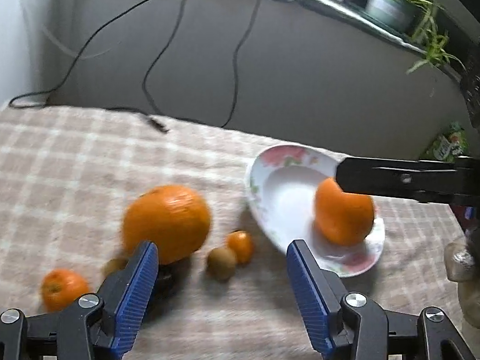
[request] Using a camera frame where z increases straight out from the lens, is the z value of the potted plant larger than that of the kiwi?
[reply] yes
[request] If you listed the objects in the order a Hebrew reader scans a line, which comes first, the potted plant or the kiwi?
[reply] the potted plant
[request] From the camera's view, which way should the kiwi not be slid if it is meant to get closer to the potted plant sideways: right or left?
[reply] left
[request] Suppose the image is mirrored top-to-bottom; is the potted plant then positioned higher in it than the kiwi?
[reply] no
